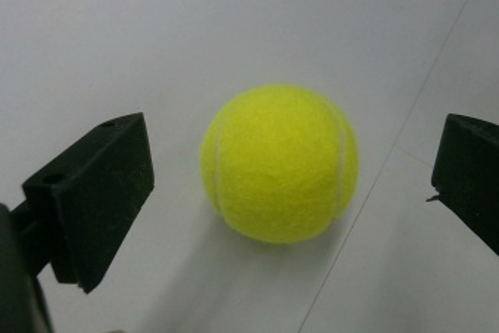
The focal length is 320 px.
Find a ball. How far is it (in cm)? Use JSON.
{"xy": [278, 162], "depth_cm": 10.5}
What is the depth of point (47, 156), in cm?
15.7
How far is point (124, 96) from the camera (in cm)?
18.3
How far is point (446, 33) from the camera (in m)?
0.255
